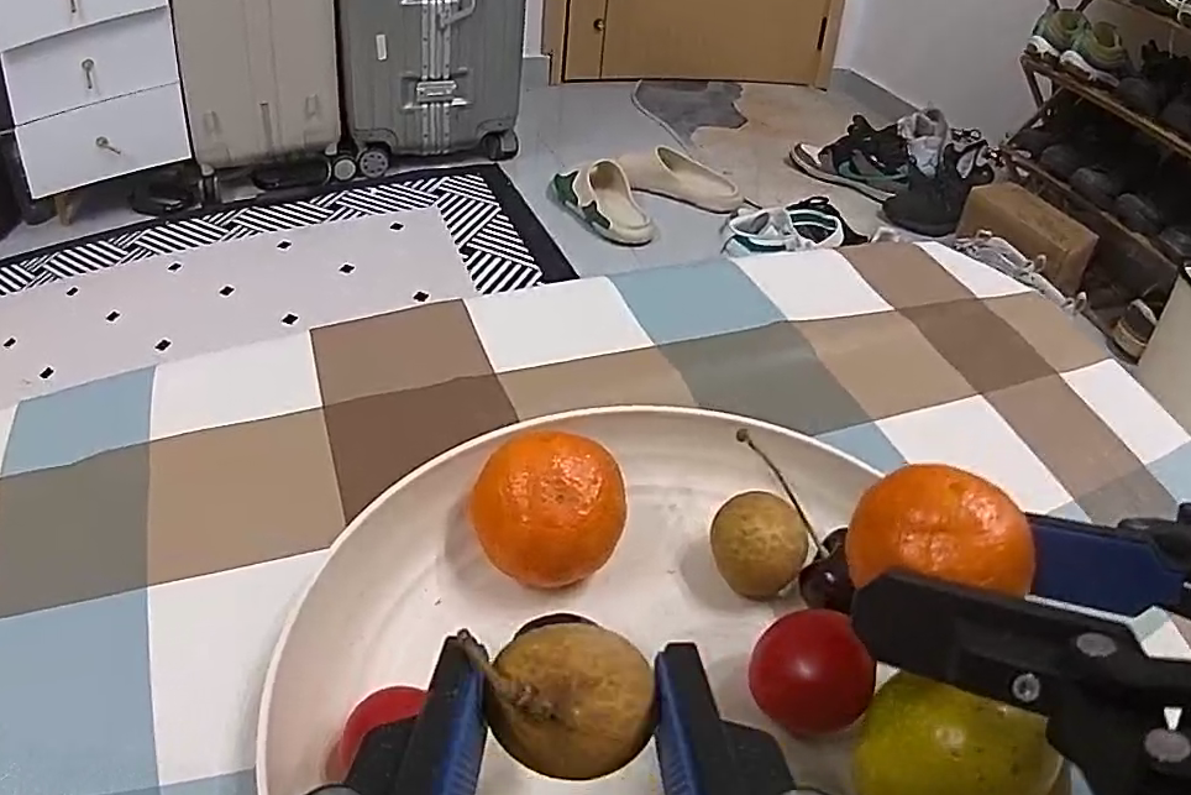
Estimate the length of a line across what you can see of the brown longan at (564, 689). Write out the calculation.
Real size ≈ 2.5 cm
Endpoints: (551, 622), (582, 781)
Apparent size = √((582 − 551)² + (781 − 622)²) = 162 px
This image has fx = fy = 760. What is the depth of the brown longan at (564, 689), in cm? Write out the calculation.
Distance from the camera = focal length × real size / apparent size = 760 × 2.5 / 162 = 11.7 cm
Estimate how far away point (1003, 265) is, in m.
1.101
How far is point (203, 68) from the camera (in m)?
1.116
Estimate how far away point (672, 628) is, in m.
0.204
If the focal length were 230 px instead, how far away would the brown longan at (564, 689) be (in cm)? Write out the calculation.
Distance from the camera = focal length × real size / apparent size = 230 × 2.5 / 162 = 3.5 cm
